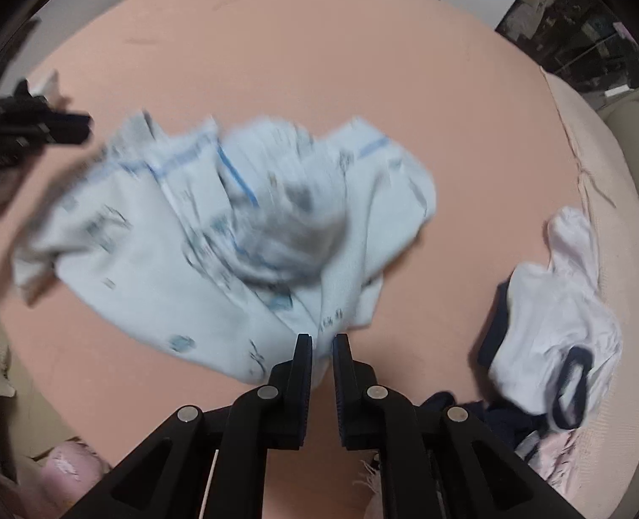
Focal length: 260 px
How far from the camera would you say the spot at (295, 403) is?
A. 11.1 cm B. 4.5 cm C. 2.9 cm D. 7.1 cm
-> D.
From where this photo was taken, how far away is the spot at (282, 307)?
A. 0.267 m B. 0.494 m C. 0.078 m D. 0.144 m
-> D.
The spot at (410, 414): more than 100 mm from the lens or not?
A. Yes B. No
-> B.
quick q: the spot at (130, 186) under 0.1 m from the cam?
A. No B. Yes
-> A.
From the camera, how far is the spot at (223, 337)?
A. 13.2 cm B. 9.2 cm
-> A.
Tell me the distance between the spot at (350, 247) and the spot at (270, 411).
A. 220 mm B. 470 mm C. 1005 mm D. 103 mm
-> D.
